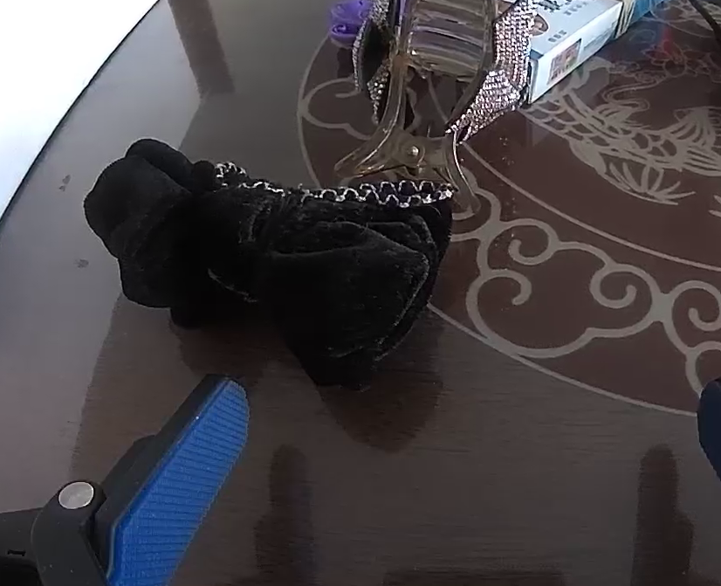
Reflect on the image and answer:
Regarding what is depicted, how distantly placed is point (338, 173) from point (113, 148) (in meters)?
0.10

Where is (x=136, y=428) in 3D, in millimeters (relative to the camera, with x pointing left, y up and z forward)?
(60, -36, 130)

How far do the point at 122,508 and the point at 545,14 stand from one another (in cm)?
20.0

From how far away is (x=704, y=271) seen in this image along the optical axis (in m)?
0.13

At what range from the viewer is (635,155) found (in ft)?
0.51

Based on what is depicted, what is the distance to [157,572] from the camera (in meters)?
0.07

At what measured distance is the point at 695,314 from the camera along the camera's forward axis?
0.12m

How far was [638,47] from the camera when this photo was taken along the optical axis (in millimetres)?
190

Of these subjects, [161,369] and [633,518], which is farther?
[161,369]

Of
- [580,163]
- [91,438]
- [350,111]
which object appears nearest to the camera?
[91,438]

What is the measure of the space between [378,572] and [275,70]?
19.3 cm

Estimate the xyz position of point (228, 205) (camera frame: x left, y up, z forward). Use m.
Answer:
(0.031, 0.020, 0.122)

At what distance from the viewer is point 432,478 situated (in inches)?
4.47

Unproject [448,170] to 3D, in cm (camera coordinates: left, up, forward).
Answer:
(-2.2, 3.1, 13.3)

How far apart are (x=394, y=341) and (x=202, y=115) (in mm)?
134

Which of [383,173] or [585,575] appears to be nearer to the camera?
[585,575]

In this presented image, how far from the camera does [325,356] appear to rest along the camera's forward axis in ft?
0.38

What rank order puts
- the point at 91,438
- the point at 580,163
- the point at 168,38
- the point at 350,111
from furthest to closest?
the point at 168,38, the point at 350,111, the point at 580,163, the point at 91,438

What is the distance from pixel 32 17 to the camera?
185mm

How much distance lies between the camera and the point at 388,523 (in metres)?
0.11

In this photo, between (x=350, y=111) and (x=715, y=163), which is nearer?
(x=715, y=163)

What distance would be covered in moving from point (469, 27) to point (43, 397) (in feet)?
0.53

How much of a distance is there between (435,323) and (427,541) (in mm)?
54
